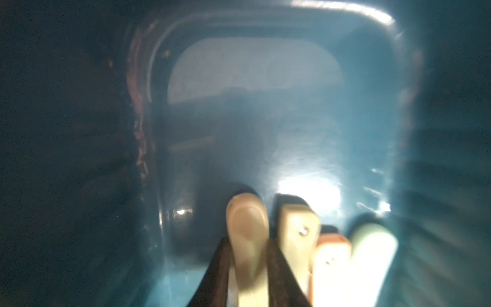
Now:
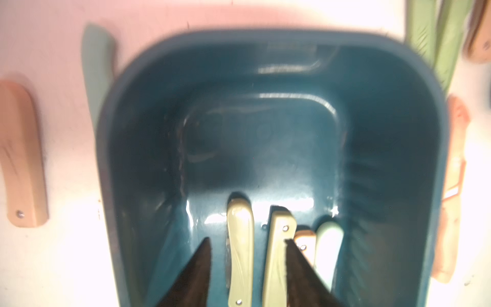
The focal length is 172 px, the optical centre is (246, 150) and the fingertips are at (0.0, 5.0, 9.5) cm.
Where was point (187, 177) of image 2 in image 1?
[152, 145]
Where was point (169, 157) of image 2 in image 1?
[114, 106]
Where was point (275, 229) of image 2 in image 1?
[288, 232]
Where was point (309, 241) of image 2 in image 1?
[338, 251]
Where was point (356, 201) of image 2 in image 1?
[422, 192]
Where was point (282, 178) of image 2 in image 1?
[302, 153]
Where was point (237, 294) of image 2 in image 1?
out of view
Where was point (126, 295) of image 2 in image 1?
out of view
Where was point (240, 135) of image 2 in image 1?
[239, 79]
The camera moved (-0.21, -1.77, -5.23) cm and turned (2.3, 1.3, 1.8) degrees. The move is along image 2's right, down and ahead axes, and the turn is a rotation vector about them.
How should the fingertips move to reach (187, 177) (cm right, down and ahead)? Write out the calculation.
In image 1: (152, 145)
Lens distortion: small
With the camera's turn undone = (152, 145) rotated by (-2.3, -1.3, -1.8) degrees = (147, 155)
Shift in x = 147 − 187 = -40 px
Pixels from centre = 147 − 246 = -99 px
Depth = (focal length × move right − pixels from centre × move ahead) / shift = (172 × (-0.21) − (-99) × (-5.23)) / (-40) = (-36.12 − 517.77) / (-40) = -553.89 / (-40) = 13.8 cm
Right of the camera ≈ -4.7 cm
Down from the camera ≈ 2.0 cm
Offset = (right, down, depth) − fingertips = (-4.7, 2.0, 13.8) − (0.0, 5.0, 9.5) = (-4.7, -3.0, 4.3) cm
Would the fingertips close on that exact spot? no
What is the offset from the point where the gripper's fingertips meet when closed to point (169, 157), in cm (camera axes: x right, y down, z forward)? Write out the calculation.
In image 1: (114, 106)
Lens distortion: small
With the camera's turn undone = (114, 106) rotated by (-2.3, -1.3, -1.8) degrees = (108, 117)
Shift in x = 108 − 169 = -61 px
Pixels from centre = 108 − 246 = -138 px
Depth = (focal length × move right − pixels from centre × move ahead) / shift = (172 × (-0.21) − (-138) × (-5.23)) / (-61) = (-36.12 − 721.74) / (-61) = -757.86 / (-61) = 12.4 cm
Right of the camera = (x − centre x) × depth / focal length = (169 − 246) × 12.4 / 172 = -5.6 cm
Down from the camera = (y − centre y) × depth / focal length = (157 − 150) × 12.4 / 172 = 0.5 cm
Offset = (right, down, depth) − fingertips = (-5.6, 0.5, 12.4) − (0.0, 5.0, 9.5) = (-5.6, -4.5, 2.9) cm
Would the fingertips close on that exact spot? no
